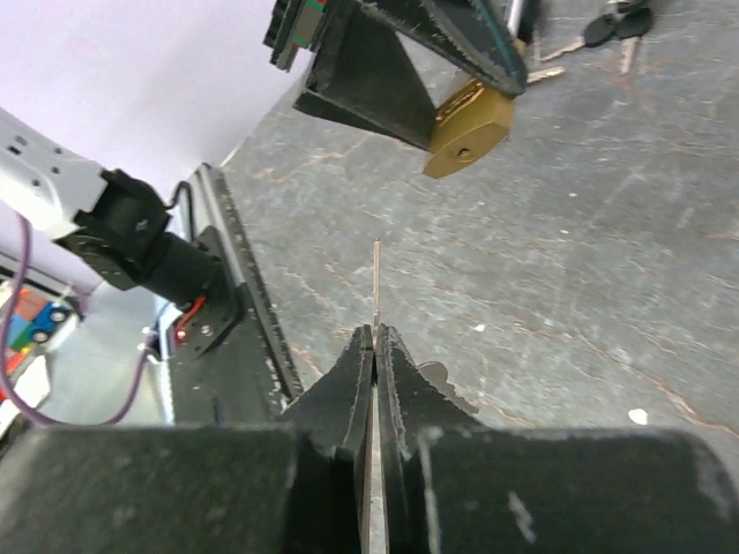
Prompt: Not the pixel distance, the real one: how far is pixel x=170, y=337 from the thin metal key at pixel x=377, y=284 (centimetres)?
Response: 29.4 cm

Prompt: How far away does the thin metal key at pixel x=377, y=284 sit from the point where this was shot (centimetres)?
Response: 35.7 cm

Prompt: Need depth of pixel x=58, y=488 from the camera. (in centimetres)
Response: 3.2 cm

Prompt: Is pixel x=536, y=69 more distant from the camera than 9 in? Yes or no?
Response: Yes

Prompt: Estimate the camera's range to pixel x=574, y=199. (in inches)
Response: 11.5 in

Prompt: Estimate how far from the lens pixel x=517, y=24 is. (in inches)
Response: 15.0 in

